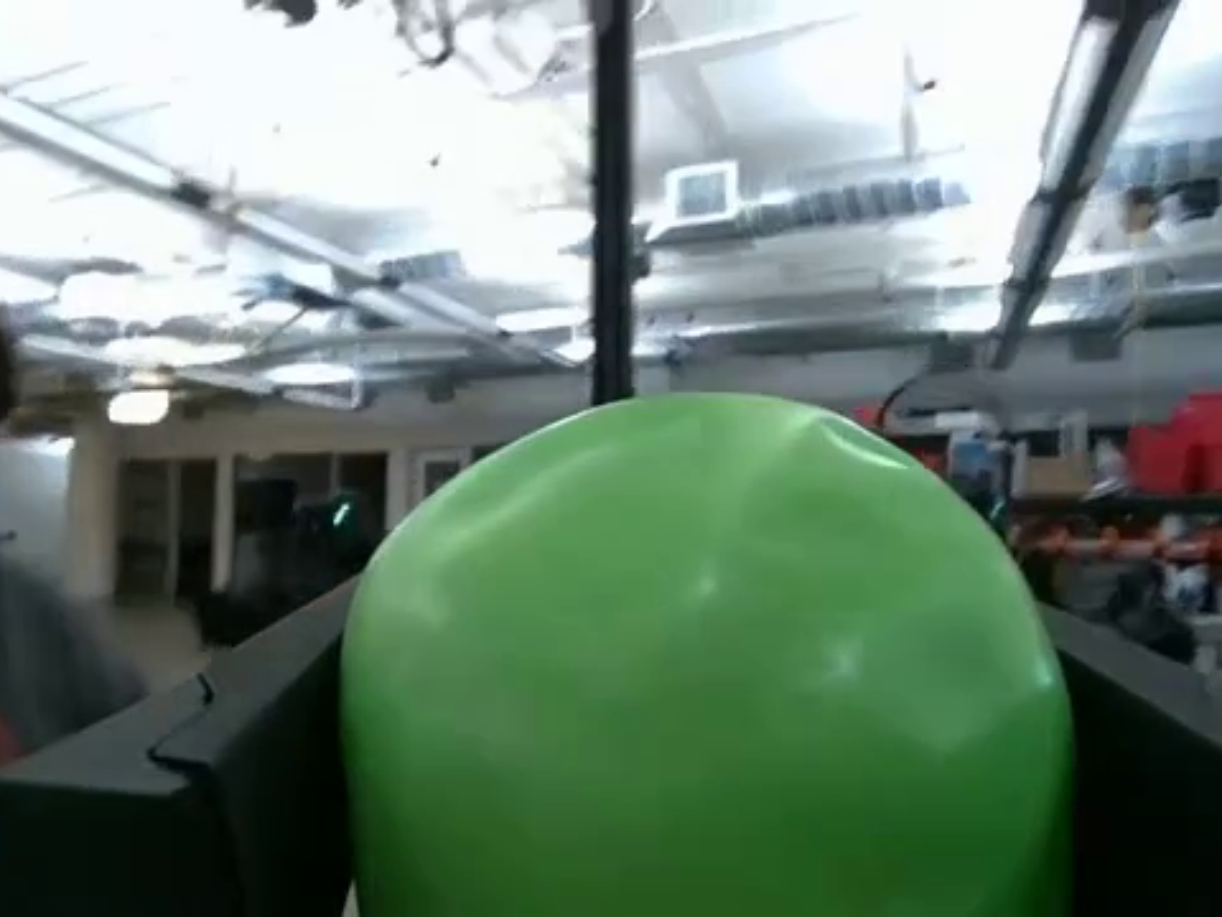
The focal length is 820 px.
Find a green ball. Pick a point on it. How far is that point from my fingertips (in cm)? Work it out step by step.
Where the fingertips would meet: at (662, 602), depth ≈ 10.9 cm
Green ball: at (706, 709), depth ≈ 6.1 cm
Ahead = object depth − fingertip depth = 6.1 − 10.9 = -4.8 cm
Right of the fingertips ≈ -0.1 cm
Down from the fingertips ≈ 0.0 cm
Total distance = √(ahead² + right² + down²) = √((-4.8)² + (-0.1)² + 0.0²) = 4.8 cm
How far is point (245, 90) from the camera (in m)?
2.826
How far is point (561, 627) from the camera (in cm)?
6.5
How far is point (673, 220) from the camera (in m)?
3.140
